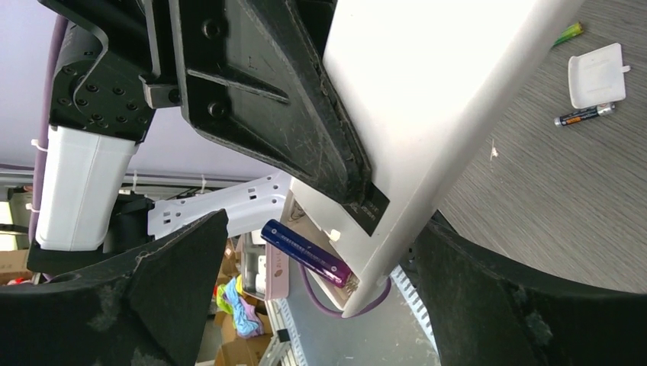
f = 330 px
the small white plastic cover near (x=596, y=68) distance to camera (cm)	28.4
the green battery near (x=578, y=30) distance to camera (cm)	29.2
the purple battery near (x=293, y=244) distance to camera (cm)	13.9
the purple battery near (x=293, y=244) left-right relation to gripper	left
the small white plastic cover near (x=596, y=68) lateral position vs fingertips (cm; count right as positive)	23.8
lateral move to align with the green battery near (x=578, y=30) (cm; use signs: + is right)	22.9
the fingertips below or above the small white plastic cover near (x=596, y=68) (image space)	below
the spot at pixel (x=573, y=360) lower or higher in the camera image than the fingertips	lower
